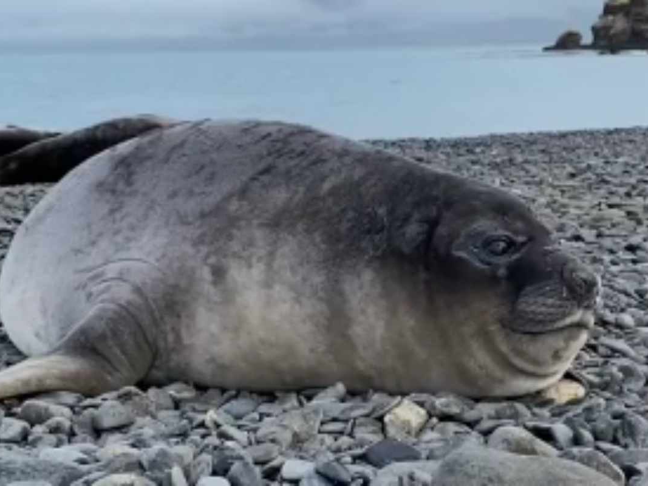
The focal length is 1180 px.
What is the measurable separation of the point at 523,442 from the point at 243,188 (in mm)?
1276

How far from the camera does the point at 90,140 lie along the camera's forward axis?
7.61 metres

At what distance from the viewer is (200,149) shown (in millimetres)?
3570

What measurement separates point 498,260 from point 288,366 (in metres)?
0.63

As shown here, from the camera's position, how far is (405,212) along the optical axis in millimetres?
3046

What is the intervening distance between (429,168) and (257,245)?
506mm

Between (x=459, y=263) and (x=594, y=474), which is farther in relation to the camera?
(x=459, y=263)

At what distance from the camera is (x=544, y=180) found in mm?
9162

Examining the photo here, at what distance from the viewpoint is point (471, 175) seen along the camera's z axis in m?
9.57

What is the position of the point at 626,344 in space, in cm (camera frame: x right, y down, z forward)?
(90, 30, 354)

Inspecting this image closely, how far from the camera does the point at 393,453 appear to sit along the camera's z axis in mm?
2365

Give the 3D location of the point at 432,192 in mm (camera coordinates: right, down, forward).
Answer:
(281, -131, 3062)

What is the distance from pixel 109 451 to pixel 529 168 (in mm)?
8211

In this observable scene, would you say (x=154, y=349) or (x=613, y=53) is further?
(x=613, y=53)

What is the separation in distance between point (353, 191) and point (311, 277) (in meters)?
0.28

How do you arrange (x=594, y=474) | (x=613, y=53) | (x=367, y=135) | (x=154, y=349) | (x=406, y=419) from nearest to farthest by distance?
(x=594, y=474) → (x=406, y=419) → (x=154, y=349) → (x=367, y=135) → (x=613, y=53)

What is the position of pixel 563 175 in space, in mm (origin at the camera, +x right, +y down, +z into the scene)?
(1911, -541, 9485)

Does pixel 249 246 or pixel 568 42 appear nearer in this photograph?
pixel 249 246

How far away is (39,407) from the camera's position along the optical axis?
9.09 ft

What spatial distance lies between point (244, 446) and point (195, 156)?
1.26 m

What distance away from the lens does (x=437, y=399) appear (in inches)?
112

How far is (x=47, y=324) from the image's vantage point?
3.55m

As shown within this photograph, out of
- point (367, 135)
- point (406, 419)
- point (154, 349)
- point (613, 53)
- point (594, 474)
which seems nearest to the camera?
point (594, 474)
